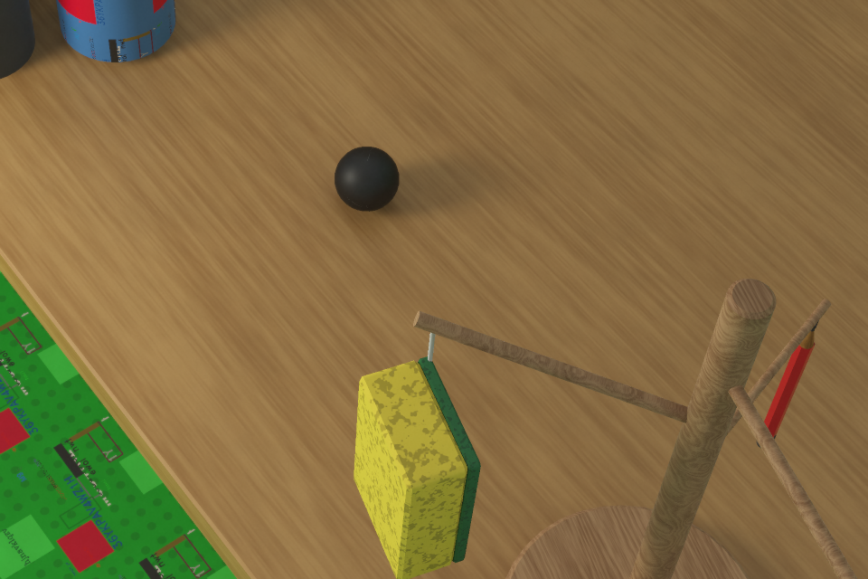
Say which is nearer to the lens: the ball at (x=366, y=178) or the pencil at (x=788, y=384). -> Closer: the pencil
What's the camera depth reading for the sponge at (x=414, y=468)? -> The sponge at (x=414, y=468) sits about 78.9 centimeters away.
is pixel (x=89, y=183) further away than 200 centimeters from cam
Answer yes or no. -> No.
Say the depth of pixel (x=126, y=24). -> Roughly 121.0 centimeters from the viewpoint.
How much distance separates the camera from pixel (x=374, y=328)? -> Its depth is about 113.1 centimeters.
